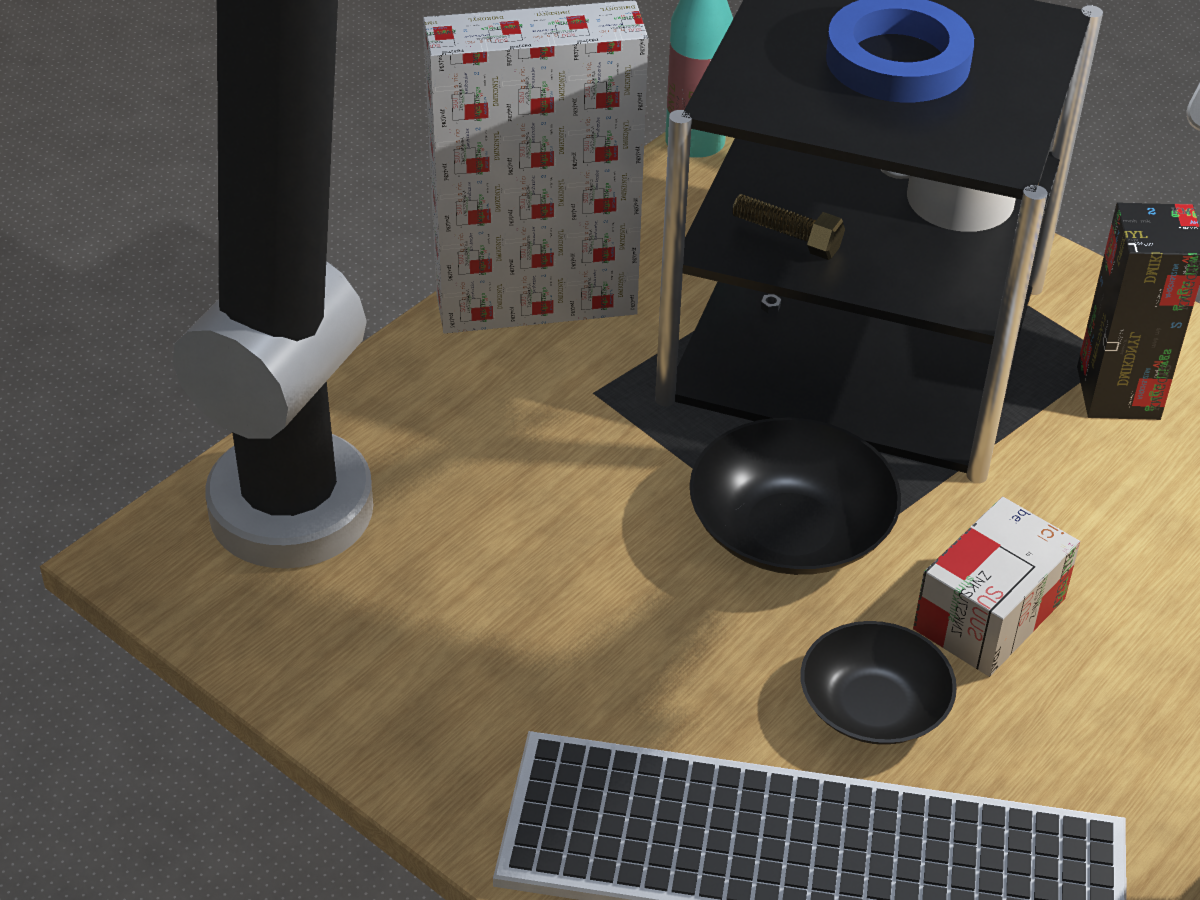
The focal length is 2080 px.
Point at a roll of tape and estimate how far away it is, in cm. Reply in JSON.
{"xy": [894, 74], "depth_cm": 160.0}
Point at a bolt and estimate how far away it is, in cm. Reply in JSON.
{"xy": [794, 225], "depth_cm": 170.1}
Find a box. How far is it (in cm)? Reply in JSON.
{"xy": [995, 585], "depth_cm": 156.7}
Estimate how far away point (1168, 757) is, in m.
1.540
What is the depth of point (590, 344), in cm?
185.6
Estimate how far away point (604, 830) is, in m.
1.464
